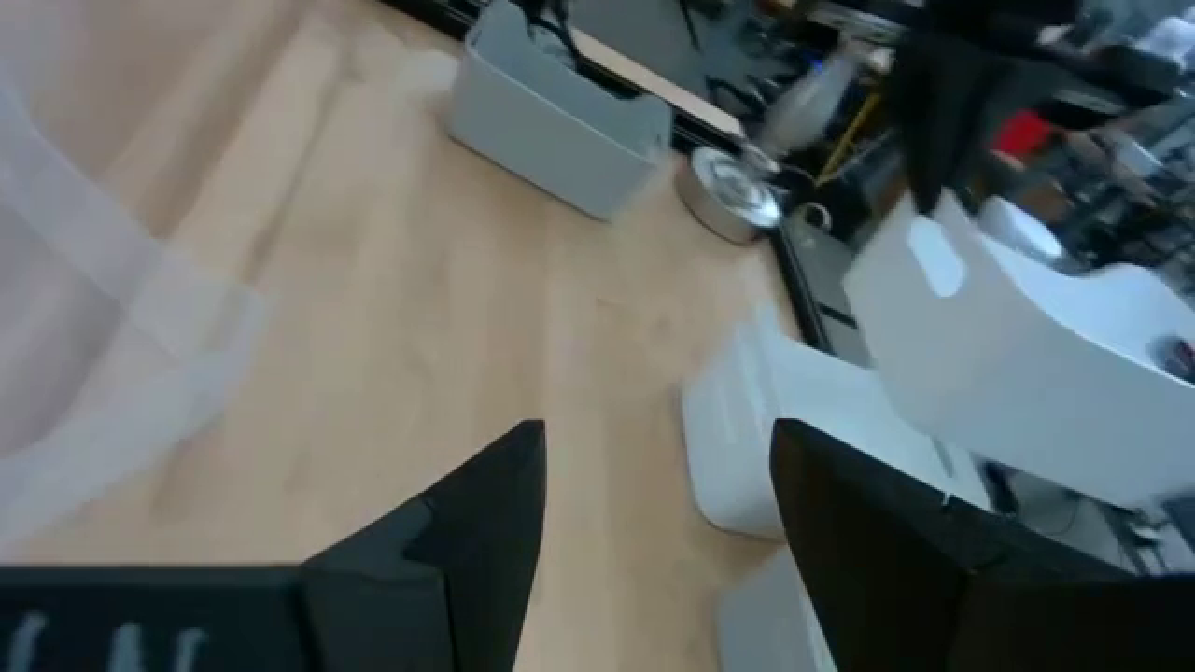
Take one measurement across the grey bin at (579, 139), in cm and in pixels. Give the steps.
Actual span ≈ 17.4 cm
Edge pixels: (464, 58), (647, 177)
Apparent span = √((647 − 464)² + (177 − 58)²) = 218 px
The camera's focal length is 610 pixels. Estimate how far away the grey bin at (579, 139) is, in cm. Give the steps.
Depth = focal length × actual span / apparent span = 610 × 17.4 / 218 = 48.7 cm
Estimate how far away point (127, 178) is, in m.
0.346
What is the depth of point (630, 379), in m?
0.459
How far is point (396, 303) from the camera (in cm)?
39.0
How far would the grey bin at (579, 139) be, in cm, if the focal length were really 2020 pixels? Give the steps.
Depth = focal length × actual span / apparent span = 2020 × 17.4 / 218 = 161.2 cm
